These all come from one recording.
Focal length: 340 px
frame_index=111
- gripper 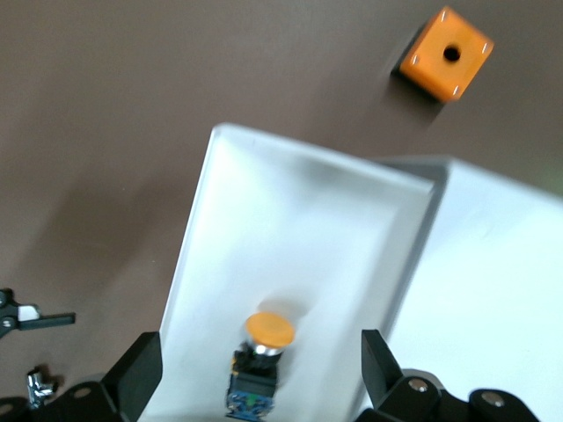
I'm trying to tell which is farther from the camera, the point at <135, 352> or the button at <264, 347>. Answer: Comparing how far the point at <135, 352> and the button at <264, 347> are from the camera, the farther is the button at <264, 347>.
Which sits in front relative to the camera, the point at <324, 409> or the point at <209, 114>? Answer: Out of the point at <324, 409> and the point at <209, 114>, closest to the camera is the point at <324, 409>.
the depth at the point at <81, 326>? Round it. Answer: From the lens, the point at <81, 326> is about 0.50 meters away.
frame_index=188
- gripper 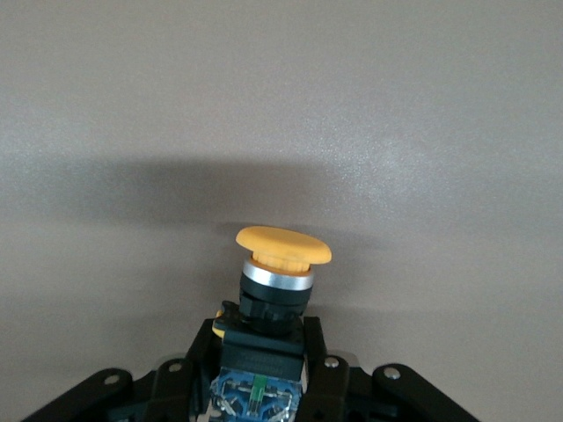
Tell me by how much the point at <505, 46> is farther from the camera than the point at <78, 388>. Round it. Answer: The point at <505, 46> is farther from the camera than the point at <78, 388> by 0.05 meters.
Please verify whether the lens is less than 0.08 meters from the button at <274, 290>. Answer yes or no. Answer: No.
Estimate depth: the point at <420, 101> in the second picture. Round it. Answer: Seen from the camera, the point at <420, 101> in the second picture lies at a depth of 0.16 meters.
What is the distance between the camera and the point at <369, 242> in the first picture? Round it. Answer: Along the camera's viewing axis, the point at <369, 242> in the first picture is 0.27 meters out.
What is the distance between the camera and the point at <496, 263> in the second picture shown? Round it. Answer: The point at <496, 263> in the second picture shown is at a depth of 0.17 meters.
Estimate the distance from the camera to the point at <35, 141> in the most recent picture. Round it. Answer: The camera is separated from the point at <35, 141> in the most recent picture by 0.16 meters.
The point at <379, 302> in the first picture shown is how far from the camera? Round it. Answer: The estimated depth of the point at <379, 302> in the first picture shown from the camera is 0.28 meters.
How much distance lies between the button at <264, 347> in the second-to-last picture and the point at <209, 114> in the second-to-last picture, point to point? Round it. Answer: The Euclidean distance from the button at <264, 347> in the second-to-last picture to the point at <209, 114> in the second-to-last picture measures 0.32 meters.
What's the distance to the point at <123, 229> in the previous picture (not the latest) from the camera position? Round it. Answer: The distance from the camera to the point at <123, 229> in the previous picture (not the latest) is 0.48 meters.
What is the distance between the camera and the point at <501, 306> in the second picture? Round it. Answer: Looking through the camera, the point at <501, 306> in the second picture is about 0.17 meters away.
